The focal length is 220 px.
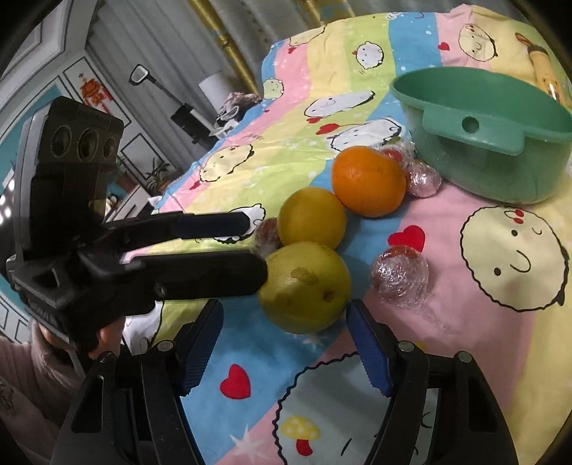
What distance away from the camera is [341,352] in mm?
115

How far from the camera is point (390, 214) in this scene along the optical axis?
164 mm

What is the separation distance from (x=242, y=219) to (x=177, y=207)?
0.322 m

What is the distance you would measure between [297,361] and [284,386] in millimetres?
18

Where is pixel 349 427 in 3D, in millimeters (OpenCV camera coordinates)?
(34, 96, 82)

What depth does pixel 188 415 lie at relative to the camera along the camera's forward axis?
12.2 cm

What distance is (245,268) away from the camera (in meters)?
0.079

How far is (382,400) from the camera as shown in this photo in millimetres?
84

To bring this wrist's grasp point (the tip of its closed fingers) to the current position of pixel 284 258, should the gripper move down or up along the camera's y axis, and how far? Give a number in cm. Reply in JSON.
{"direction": "up", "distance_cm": 2.9}

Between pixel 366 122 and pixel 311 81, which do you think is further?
pixel 311 81

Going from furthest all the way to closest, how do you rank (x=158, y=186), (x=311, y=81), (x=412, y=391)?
(x=158, y=186), (x=311, y=81), (x=412, y=391)

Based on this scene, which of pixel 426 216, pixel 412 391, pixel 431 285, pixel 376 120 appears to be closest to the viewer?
pixel 412 391

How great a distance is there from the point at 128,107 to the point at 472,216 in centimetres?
275.2

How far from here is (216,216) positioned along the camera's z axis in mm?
153

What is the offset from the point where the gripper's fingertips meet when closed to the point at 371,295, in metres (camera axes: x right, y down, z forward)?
(0.055, -0.004, 0.003)

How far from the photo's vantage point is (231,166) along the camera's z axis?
40.5 centimetres

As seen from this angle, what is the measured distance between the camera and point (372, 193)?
0.146m

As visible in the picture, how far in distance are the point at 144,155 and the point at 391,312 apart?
103.68 inches

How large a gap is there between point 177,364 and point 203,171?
46.9 centimetres

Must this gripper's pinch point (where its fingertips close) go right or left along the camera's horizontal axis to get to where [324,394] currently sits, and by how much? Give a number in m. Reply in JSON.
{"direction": "right", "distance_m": 0.021}

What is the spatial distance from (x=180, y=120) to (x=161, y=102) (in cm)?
55.9

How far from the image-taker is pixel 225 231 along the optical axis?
0.159 meters

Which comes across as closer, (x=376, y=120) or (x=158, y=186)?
(x=376, y=120)

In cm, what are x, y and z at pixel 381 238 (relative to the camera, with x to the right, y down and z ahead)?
(7.3, -0.4, 15.4)

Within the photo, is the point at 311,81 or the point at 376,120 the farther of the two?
the point at 311,81

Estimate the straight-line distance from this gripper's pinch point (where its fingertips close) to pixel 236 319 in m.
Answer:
0.058

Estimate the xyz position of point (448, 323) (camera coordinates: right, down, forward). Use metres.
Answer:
(0.093, 0.044, 0.093)
